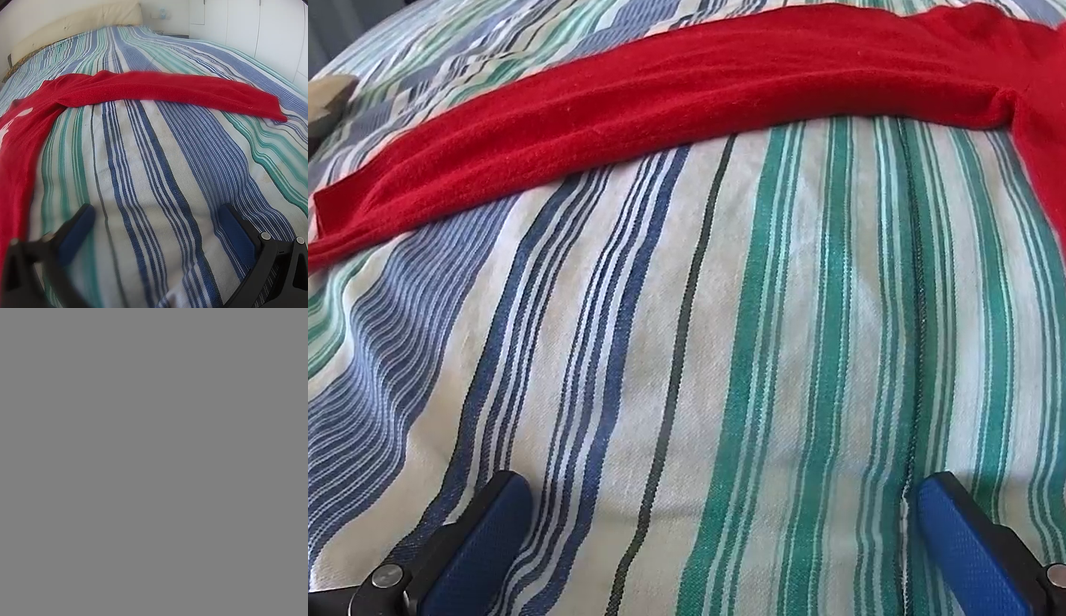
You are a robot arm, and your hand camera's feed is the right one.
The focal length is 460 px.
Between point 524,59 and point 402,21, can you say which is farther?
point 402,21

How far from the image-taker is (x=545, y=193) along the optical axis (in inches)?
6.10

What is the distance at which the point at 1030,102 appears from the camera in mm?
151

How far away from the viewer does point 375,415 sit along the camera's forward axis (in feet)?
0.37

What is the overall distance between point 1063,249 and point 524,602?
0.17 m

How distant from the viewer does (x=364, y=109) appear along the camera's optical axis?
0.990 feet

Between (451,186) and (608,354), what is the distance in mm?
112

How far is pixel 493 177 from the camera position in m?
0.16

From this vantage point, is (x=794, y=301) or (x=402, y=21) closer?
(x=794, y=301)

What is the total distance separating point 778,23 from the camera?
202 millimetres

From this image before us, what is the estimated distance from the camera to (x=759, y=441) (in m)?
0.09

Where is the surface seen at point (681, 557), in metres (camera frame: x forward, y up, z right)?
(0.081, -0.049, -0.002)

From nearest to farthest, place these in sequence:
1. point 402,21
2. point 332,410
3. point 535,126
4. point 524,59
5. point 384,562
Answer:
1. point 384,562
2. point 332,410
3. point 535,126
4. point 524,59
5. point 402,21

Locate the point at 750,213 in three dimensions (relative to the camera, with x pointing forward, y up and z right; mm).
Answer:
(132, 28, 18)

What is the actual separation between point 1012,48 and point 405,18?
882 mm

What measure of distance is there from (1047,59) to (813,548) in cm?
29.8

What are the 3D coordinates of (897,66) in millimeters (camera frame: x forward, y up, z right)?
(173, 111, 92)

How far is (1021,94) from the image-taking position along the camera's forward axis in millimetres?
157

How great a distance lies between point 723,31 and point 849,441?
0.20m

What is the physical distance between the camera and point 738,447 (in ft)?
0.31

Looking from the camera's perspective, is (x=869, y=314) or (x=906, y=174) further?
(x=906, y=174)

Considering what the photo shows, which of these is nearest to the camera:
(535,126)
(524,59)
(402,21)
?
(535,126)

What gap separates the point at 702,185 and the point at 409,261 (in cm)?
11.0
